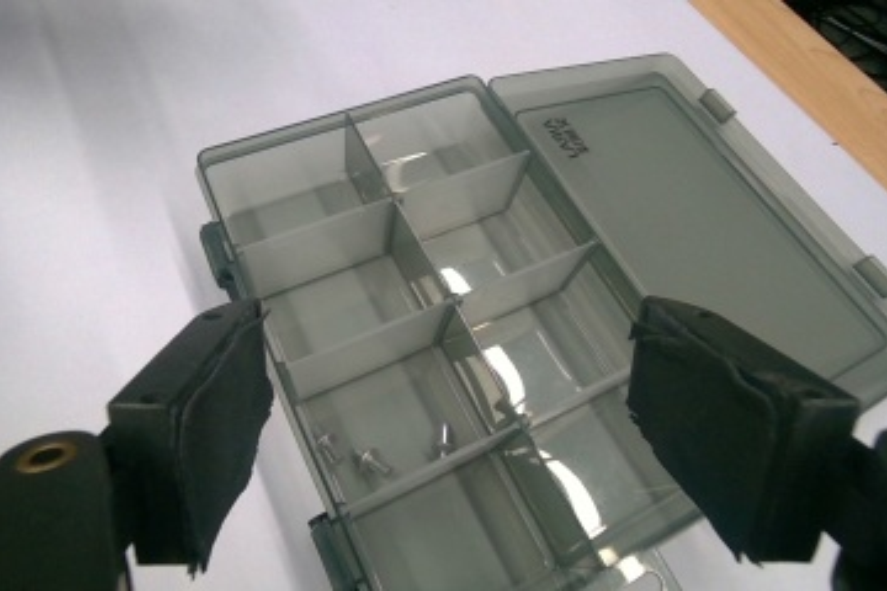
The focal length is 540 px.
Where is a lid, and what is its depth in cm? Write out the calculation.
Position in the image: (718, 237)
Endpoints: (558, 69), (875, 400)
Size in the image = √((875 - 558)² + (400 - 69)²) = 458 px
Actual size ≈ 20.7 cm
Depth = focal length × actual size / size in the image = 540 × 20.7 / 458 = 24.4 cm
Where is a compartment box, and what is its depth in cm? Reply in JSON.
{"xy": [454, 227], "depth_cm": 25.3}
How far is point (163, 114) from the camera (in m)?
0.272
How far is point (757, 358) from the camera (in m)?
0.072
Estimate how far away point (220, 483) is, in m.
0.075
